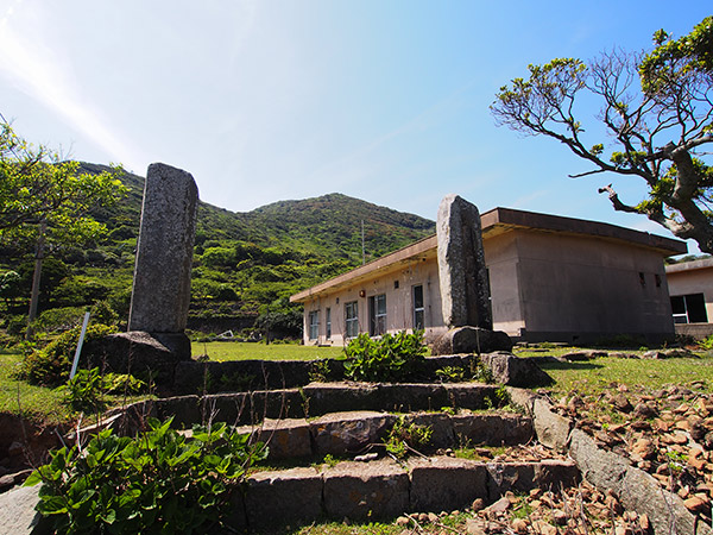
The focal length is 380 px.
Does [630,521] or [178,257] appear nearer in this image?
[630,521]

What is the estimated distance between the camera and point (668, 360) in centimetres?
568

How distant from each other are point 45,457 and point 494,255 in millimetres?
9788

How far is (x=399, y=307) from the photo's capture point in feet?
44.7

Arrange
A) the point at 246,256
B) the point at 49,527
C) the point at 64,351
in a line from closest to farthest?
1. the point at 49,527
2. the point at 64,351
3. the point at 246,256

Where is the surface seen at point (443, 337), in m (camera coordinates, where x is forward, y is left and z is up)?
(5.67, -1.30, -1.03)

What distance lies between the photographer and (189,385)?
13.4ft

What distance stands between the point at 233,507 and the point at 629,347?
10.5 m

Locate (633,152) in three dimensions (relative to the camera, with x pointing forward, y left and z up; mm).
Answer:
(10914, -7947, 3284)

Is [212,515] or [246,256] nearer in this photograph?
[212,515]

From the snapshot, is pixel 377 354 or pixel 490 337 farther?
pixel 490 337

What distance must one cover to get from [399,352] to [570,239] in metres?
8.66

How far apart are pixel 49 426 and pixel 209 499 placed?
72.5 inches

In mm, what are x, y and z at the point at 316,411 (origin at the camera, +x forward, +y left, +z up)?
(3646, 381, -1382)

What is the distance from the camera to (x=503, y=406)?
13.0 ft

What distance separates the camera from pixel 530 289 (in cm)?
972

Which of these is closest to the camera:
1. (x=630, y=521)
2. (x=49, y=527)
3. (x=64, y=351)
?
(x=49, y=527)

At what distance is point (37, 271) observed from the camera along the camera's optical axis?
49.1ft

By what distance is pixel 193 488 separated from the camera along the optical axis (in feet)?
7.46

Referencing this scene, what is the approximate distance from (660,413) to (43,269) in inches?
1202

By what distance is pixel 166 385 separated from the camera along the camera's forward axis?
13.5 feet

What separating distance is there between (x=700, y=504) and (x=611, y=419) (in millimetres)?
956

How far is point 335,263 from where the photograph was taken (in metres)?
48.0
